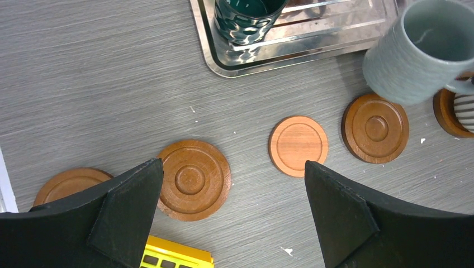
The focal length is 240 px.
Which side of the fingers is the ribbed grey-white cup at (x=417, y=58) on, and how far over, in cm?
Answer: 19.5 centimetres to the right
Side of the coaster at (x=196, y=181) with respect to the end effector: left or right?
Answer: left
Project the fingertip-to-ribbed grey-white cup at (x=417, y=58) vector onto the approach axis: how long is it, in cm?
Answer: 14.4 centimetres
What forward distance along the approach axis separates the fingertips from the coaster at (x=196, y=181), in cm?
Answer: 8.1 centimetres
